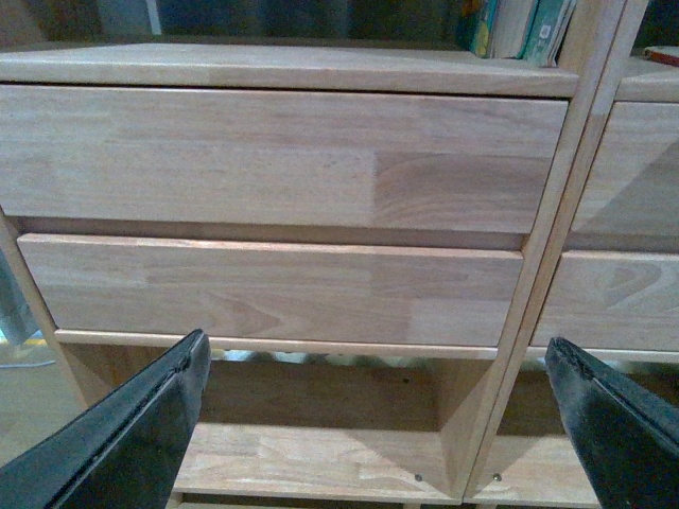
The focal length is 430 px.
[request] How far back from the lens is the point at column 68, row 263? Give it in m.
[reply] 0.480 meters.
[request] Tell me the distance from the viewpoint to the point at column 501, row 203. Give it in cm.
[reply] 41.5 centimeters.
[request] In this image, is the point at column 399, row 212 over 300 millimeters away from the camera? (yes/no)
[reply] Yes.
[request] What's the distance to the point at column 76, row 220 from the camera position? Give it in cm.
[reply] 45.7 centimeters.
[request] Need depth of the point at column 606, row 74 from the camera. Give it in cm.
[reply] 34.9 centimeters.
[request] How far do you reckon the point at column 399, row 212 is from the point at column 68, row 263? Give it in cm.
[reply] 37.7 centimeters.
